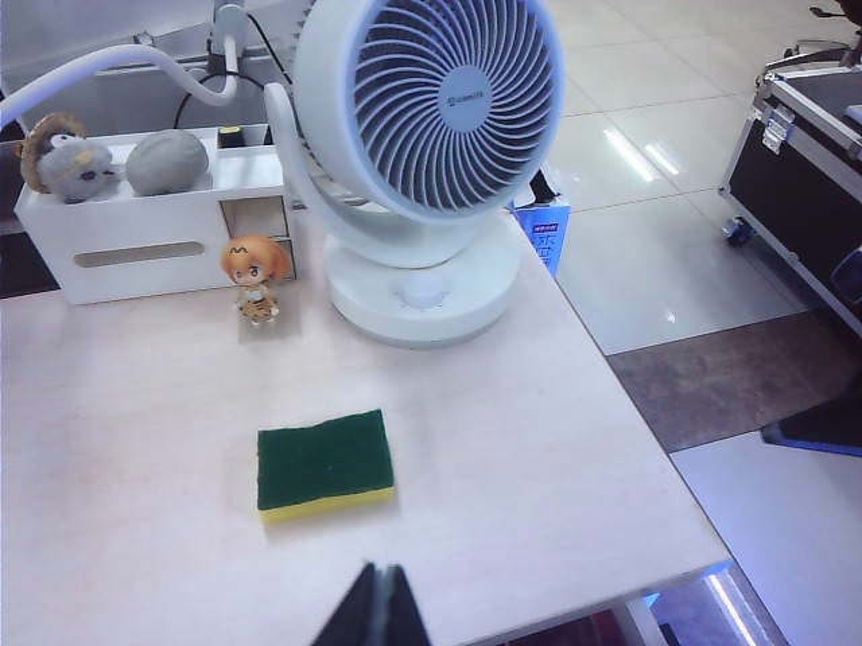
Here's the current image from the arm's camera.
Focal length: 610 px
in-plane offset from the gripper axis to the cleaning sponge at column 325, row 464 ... 0.085 m to the left, then 0.248 m down
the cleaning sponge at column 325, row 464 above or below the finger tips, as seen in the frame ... above
